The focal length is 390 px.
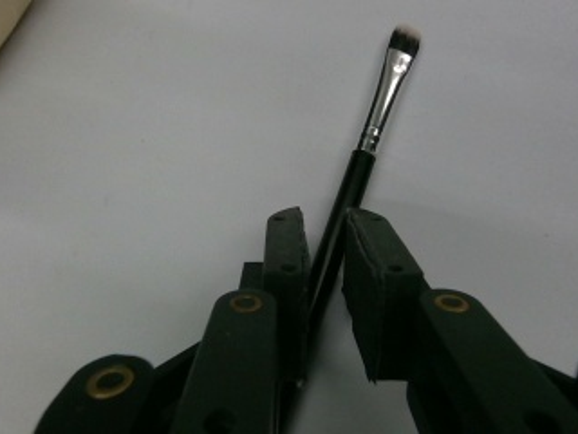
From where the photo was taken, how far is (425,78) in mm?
131

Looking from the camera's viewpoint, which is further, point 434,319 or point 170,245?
point 170,245

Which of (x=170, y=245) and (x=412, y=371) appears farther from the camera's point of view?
(x=170, y=245)

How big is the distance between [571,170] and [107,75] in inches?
6.10

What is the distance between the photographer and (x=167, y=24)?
0.142m

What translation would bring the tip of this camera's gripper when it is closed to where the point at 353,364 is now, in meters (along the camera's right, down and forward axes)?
(0.008, 0.031, -0.008)

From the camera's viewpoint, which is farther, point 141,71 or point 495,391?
point 141,71

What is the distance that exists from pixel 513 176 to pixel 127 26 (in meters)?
0.142

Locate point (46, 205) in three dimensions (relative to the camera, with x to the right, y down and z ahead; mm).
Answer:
(-76, -4, 122)

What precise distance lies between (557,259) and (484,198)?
0.026 meters

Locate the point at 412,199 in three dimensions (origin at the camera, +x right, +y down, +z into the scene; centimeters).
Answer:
(3.7, -0.5, 11.8)

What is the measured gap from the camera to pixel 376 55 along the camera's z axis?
0.441ft

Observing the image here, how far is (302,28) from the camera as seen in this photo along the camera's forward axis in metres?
0.139

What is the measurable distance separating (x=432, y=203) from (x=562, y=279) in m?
0.041

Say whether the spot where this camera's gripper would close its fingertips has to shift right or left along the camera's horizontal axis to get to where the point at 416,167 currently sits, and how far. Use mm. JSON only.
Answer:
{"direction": "right", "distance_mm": 30}

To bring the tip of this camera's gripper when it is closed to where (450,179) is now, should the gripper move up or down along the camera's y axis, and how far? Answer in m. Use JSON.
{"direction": "up", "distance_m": 0.020}

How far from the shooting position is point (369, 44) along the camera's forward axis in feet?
0.446

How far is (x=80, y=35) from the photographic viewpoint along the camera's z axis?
0.466 ft

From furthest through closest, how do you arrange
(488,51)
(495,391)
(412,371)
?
(488,51)
(412,371)
(495,391)

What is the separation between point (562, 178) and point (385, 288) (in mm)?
86

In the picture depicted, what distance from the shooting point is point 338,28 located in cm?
13.9

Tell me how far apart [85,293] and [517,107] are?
0.145m

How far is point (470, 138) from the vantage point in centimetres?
12.3

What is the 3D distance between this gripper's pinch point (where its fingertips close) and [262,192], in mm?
25

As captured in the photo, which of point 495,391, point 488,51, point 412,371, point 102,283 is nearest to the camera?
point 495,391

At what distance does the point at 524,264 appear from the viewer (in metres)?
0.110

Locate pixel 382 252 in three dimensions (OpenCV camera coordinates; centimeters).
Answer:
(1.8, 0.7, 7.6)
